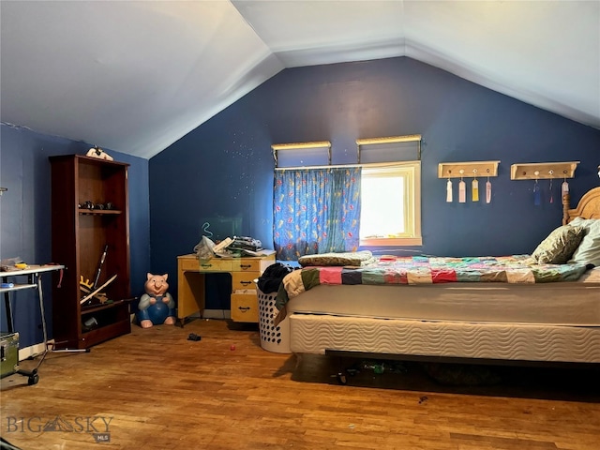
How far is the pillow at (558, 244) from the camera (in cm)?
277.7
